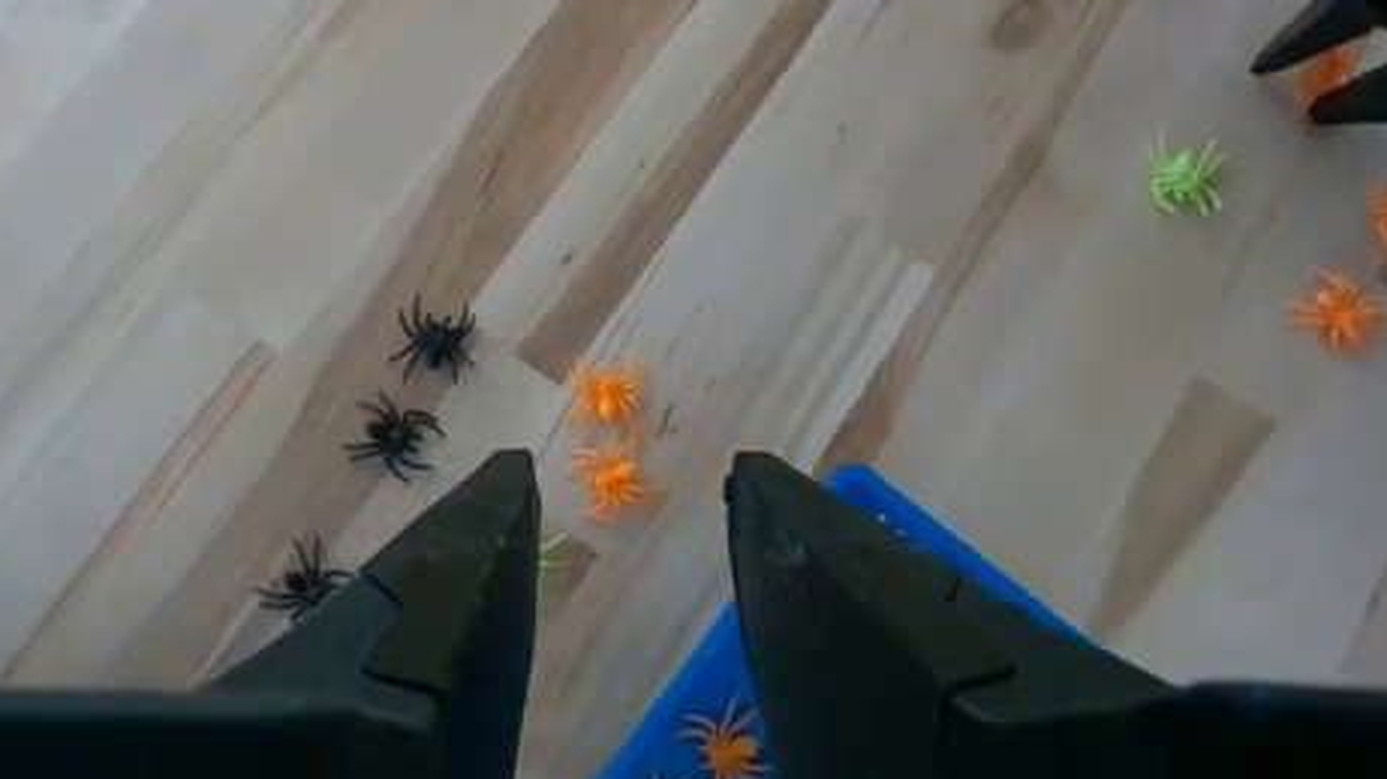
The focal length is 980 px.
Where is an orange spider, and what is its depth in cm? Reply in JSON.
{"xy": [1340, 311], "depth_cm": 34.7}
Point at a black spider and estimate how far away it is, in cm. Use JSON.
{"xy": [398, 428], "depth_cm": 34.1}
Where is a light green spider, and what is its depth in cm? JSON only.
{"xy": [1186, 169], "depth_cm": 36.0}
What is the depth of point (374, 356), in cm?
34.8
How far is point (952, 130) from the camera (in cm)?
36.6
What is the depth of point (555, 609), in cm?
32.6
